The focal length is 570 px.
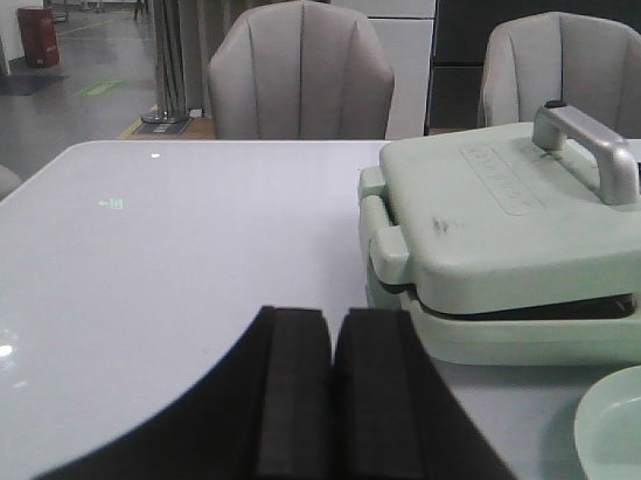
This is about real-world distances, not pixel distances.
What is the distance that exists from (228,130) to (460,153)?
1.108 metres

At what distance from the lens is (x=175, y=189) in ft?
2.355

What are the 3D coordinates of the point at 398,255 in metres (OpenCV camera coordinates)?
(0.052, 0.010, 0.379)

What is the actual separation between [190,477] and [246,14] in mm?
1619

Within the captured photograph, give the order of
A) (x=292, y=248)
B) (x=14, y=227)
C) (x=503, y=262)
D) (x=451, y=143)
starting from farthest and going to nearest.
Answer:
(x=14, y=227), (x=292, y=248), (x=451, y=143), (x=503, y=262)

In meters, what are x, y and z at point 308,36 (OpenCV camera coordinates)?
(-0.032, -0.558, 1.559)

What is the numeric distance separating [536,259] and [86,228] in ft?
1.530

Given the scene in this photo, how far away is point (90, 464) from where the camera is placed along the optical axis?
67mm

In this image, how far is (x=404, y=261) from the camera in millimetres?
377

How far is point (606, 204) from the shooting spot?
1.232 ft

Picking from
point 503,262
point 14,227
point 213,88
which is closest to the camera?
point 503,262

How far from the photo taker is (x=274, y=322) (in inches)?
4.31

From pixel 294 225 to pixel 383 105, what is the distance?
94.1 centimetres

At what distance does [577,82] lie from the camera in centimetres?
134.5

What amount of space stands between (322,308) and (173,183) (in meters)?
0.343

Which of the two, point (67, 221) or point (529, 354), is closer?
point (529, 354)

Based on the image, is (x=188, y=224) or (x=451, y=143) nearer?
(x=451, y=143)

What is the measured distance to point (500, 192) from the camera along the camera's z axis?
1.369ft

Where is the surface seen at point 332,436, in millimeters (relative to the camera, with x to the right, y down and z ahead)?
(2, 27, 81)

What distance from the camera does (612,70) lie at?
131.8 cm

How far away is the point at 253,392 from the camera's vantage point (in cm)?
8.5

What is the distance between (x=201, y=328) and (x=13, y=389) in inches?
5.10

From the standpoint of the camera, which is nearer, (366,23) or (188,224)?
(188,224)
